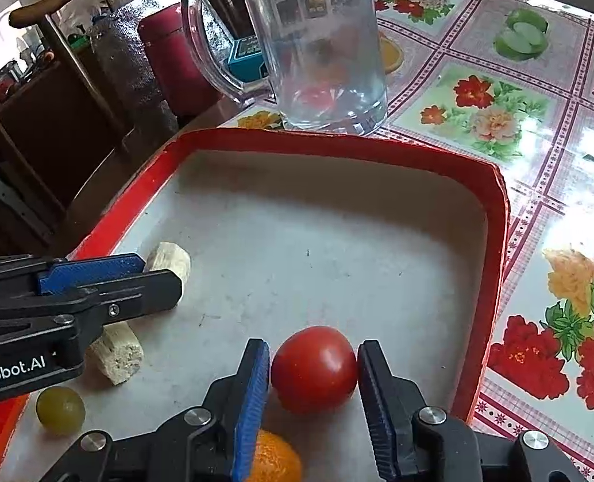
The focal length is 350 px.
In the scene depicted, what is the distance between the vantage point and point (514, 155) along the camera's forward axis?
0.190m

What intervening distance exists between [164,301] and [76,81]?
0.547m

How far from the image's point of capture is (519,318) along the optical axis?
0.426 ft

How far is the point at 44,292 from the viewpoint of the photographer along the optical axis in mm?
137

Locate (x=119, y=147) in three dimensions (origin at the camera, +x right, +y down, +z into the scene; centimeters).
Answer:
(-23.2, -12.4, 41.0)

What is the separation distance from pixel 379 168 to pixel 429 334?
0.301ft

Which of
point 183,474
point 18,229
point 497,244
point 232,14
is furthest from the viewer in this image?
point 18,229

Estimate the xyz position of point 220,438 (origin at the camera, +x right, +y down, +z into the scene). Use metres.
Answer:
(-0.019, 0.047, 0.074)

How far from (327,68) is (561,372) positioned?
8.20 inches

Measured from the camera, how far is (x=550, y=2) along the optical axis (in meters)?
0.239

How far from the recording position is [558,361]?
11.2 cm

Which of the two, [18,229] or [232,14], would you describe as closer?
[232,14]

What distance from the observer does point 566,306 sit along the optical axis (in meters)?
0.125

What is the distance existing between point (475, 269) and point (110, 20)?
640mm

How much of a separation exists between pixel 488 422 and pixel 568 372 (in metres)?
0.043

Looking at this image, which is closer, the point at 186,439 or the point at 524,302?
the point at 186,439

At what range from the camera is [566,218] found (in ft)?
0.500

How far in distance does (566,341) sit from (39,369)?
0.194 m

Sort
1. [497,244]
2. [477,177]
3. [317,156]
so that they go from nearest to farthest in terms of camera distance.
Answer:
[497,244], [477,177], [317,156]

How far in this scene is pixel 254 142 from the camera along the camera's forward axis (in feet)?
0.708

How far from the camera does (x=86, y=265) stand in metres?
0.155

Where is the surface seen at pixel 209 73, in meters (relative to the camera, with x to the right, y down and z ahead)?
(-0.060, -0.114, 0.216)
